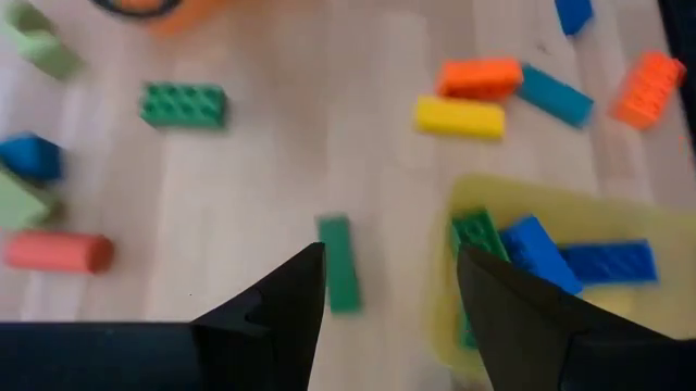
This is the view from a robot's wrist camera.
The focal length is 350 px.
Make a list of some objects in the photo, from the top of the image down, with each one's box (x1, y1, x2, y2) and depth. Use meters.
teal block: [3, 1, 82, 80]; 0.311 m
orange toy brick: [612, 52, 685, 130]; 0.309 m
orange toy brick: [438, 58, 523, 100]; 0.292 m
blue block: [517, 64, 594, 128]; 0.309 m
green toy brick: [140, 83, 227, 129]; 0.292 m
yellow block: [415, 97, 505, 139]; 0.301 m
blue block: [0, 133, 62, 181]; 0.270 m
green toy brick: [0, 166, 57, 230]; 0.257 m
yellow plastic bin: [426, 175, 696, 382]; 0.298 m
green rectangular block: [450, 209, 509, 349]; 0.269 m
green toy brick: [318, 215, 361, 313]; 0.278 m
blue block: [500, 216, 582, 294]; 0.255 m
orange round container: [4, 230, 114, 274]; 0.254 m
blue block: [559, 240, 658, 285]; 0.261 m

